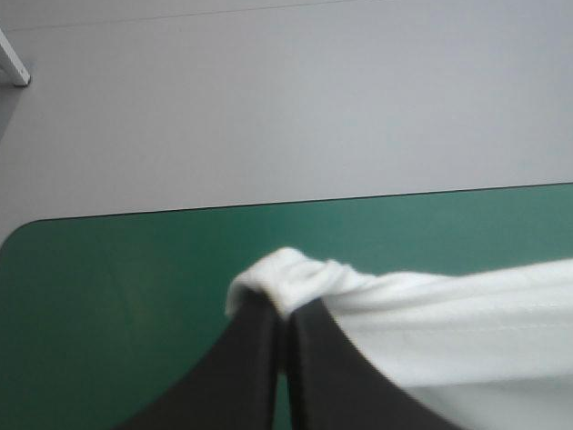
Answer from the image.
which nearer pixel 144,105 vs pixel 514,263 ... pixel 514,263
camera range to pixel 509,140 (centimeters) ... 49.6
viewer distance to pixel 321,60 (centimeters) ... 58.5
